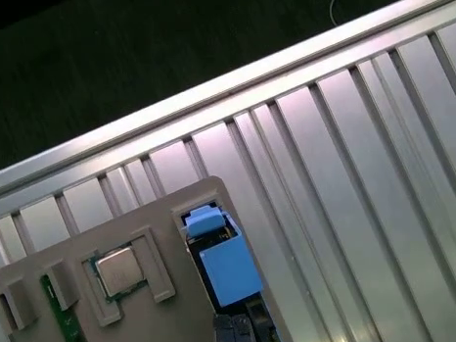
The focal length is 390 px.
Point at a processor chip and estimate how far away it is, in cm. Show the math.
Position in the image: (119, 270)
Endpoints: (111, 251), (127, 291)
Size in pixels = √((127 − 111)² + (291 − 251)²) = 43 px
True size ≈ 3.4 cm
Distance from the camera = focal length × true size ÷ size in pixels = 390 × 3.4 ÷ 43 = 30.8 cm
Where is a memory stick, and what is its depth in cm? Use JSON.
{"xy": [70, 333], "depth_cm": 29.6}
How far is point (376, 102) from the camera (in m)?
0.339
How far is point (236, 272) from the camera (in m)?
0.171
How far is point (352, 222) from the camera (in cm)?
33.2
